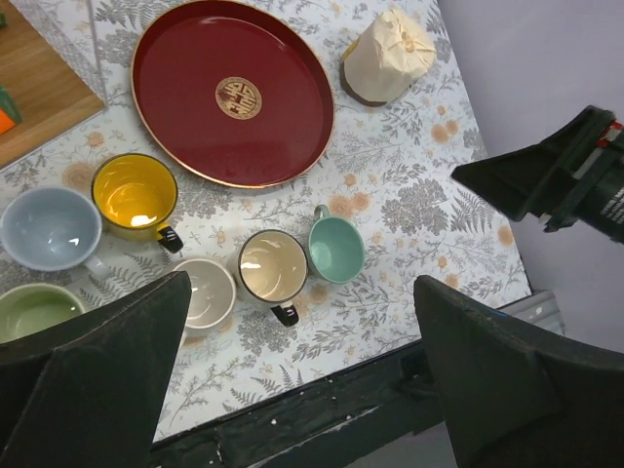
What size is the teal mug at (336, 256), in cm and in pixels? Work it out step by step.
Physical span ≈ 9.4 cm
Opposite edges: (336, 216), (336, 283)
Apparent span = 283 - 216 = 67 px
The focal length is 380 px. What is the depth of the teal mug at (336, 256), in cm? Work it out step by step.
Distance = focal length × physical span / apparent span = 380 × 9.4 / 67 = 53.3 cm
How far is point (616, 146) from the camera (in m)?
0.29
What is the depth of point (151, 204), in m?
0.50
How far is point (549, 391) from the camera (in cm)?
6.8
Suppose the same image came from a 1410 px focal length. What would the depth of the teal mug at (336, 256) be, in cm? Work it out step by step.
Distance = focal length × physical span / apparent span = 1410 × 9.4 / 67 = 197.8 cm
